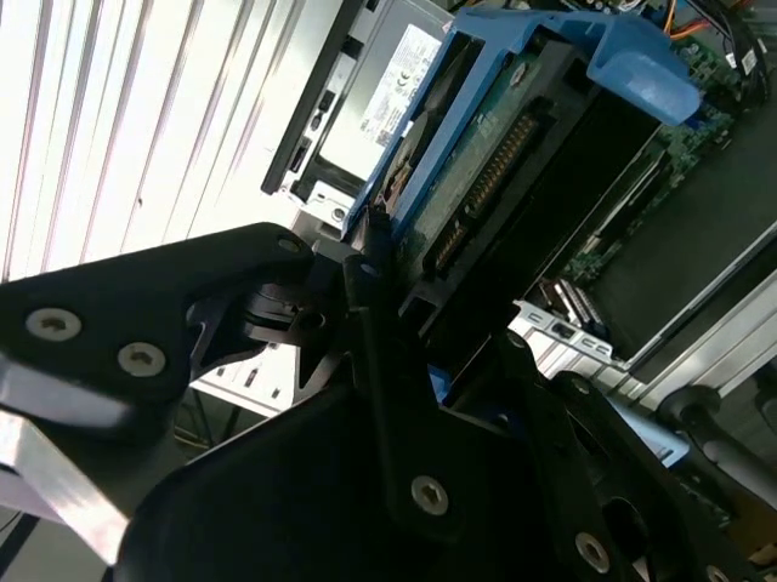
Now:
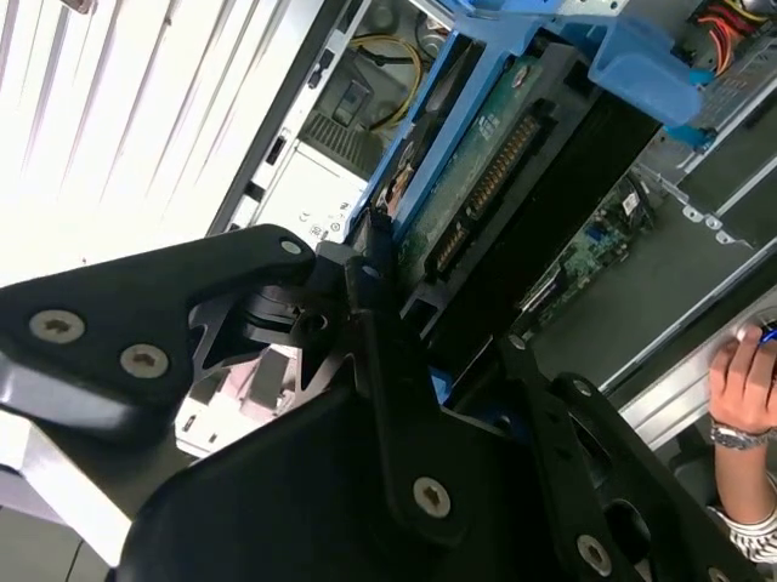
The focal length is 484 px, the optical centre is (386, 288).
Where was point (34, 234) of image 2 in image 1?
[89, 174]
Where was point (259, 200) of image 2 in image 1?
[356, 59]
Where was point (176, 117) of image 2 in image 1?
[235, 25]
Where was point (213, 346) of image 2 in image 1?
on the gripper
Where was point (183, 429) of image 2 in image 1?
[245, 384]
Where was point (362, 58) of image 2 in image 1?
out of view
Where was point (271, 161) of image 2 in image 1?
[371, 8]
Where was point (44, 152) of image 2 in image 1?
[97, 78]
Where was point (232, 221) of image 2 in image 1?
[326, 86]
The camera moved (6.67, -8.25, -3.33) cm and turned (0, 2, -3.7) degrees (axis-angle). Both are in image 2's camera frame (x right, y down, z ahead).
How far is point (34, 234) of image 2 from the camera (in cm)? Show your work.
In image 1: (89, 174)
Lens distortion: small
With the camera's turn undone = (89, 174) rotated by (0, -2, 3.7) degrees = (73, 152)
Disparity in y = 152 − 234 = -82 px
Pixels from centre = 152 − 288 = -136 px
Depth = (focal length × move down − pixels from centre × move ahead) ÷ disparity = (484 × (-8.25) − (-136) × (-3.33)) ÷ (-82) = (-3993 − 452.88) ÷ (-82) = -4445.88 ÷ (-82) = 54.2 cm
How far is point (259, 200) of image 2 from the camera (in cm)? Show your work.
In image 1: (356, 59)
Lens distortion: small
With the camera's turn undone = (356, 59) rotated by (0, -2, 3.7) degrees = (354, 56)
Disparity in y = 56 − 200 = -144 px
Pixels from centre = 56 − 288 = -232 px
Depth = (focal length × move down − pixels from centre × move ahead) ÷ disparity = (484 × (-8.25) − (-232) × (-3.33)) ÷ (-144) = (-3993 − 772.56) ÷ (-144) = -4765.56 ÷ (-144) = 33.1 cm
